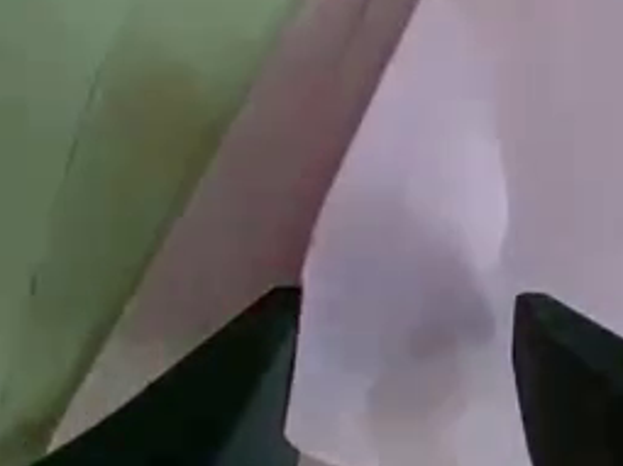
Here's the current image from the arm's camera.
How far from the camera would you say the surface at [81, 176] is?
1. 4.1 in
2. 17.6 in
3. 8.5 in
1. 4.1 in
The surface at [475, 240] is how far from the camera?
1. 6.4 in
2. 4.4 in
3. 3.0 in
2. 4.4 in
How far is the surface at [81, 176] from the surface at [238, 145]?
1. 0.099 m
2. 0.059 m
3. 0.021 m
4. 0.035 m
3. 0.021 m
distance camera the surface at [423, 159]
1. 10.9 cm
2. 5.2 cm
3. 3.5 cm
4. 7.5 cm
1. 10.9 cm
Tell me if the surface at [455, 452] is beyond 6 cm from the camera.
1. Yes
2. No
1. Yes
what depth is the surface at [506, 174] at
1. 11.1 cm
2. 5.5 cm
1. 11.1 cm
